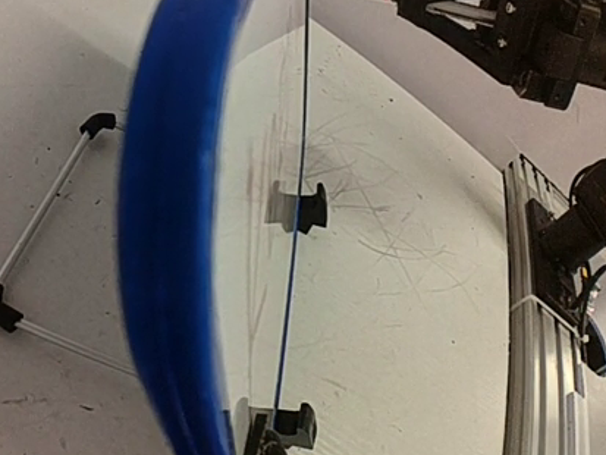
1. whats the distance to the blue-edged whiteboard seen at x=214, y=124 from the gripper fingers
approximately 8.0 cm
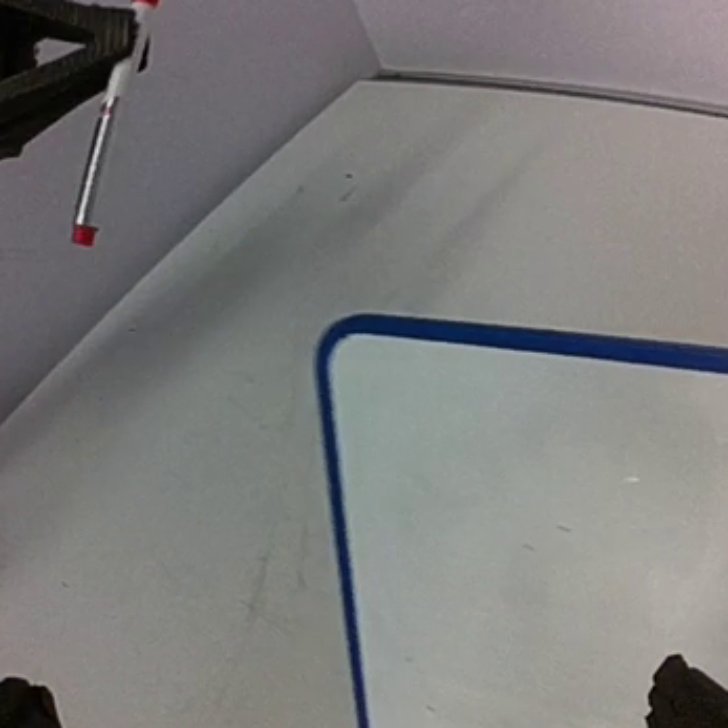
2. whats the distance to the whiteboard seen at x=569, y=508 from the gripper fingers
approximately 12.2 cm
